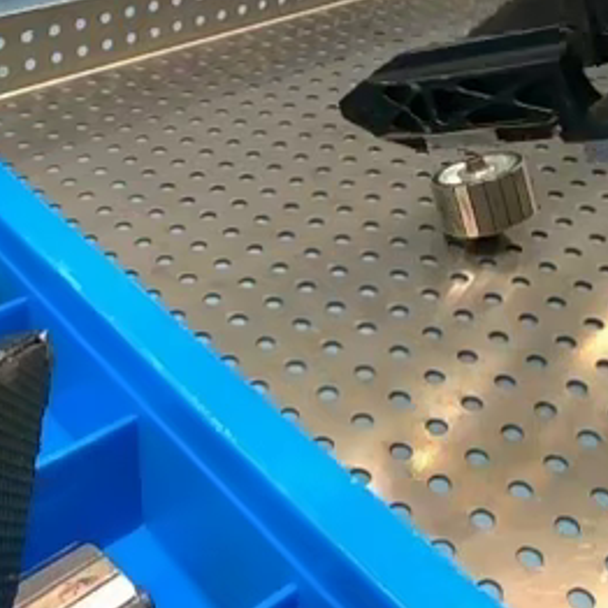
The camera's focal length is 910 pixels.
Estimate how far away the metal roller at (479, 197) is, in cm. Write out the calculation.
Real span ≈ 3.5 cm
Opposite edges: (436, 207), (529, 186)
Span in the image = √((529 - 436)² + (207 - 186)²) = 95 px
Distance from the camera = focal length · real span / span in the image = 910 · 3.5 / 95 = 33.5 cm
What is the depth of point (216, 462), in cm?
17.7
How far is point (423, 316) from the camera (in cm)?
30.3
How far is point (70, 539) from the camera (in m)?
0.203
